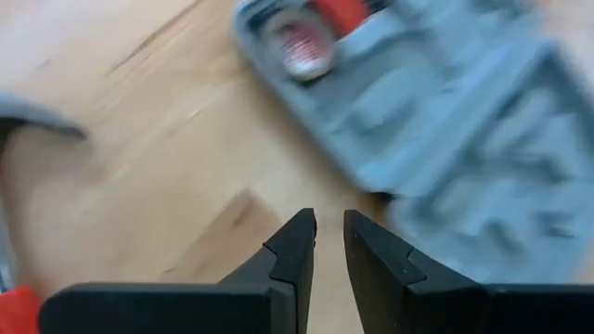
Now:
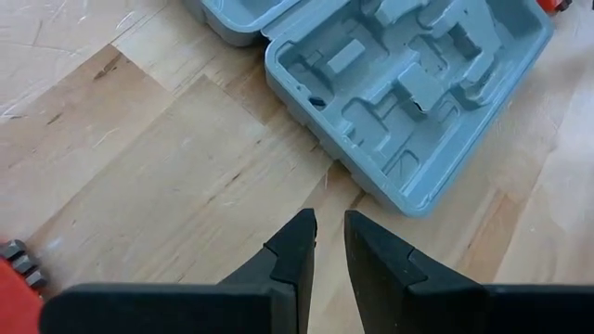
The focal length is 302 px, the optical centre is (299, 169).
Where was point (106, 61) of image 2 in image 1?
[240, 210]
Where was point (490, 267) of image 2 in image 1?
out of view
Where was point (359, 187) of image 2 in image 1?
hidden
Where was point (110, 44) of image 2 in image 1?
[246, 187]
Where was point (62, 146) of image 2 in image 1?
hidden
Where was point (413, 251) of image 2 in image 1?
on the gripper
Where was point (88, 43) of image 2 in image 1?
[227, 188]
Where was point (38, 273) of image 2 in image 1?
out of view
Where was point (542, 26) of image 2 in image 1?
out of view
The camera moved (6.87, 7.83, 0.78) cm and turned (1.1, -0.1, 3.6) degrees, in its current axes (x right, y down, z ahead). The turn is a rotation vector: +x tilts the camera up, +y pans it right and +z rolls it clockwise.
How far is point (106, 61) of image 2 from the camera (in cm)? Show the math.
In image 1: (240, 210)
Lens distortion: small
Without the rotation = (240, 210) rotated by (-1.1, 0.1, -3.6) degrees = (243, 220)
Shift in y = 220 − 61 = 159 px
Pixels from centre = 220 − 169 = 51 px
Depth = (focal length × move down − pixels from centre × move ahead) ÷ shift = (302 × 7.83 − 51 × 0.78) ÷ 159 = (2364.66 − 39.78) ÷ 159 = 2324.88 ÷ 159 = 14.6 cm
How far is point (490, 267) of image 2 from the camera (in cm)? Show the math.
In image 1: out of view, so can't triangulate
Estimated depth ≈ 19.5 cm
